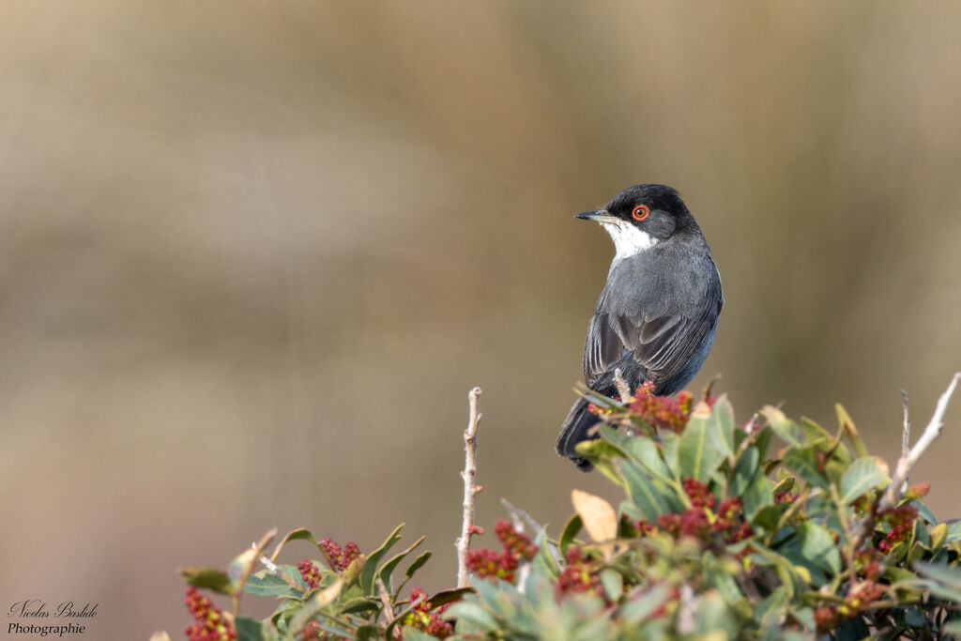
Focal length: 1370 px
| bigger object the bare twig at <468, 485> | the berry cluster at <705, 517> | the bare twig |
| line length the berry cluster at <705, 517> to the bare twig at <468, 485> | 10.3 centimetres |
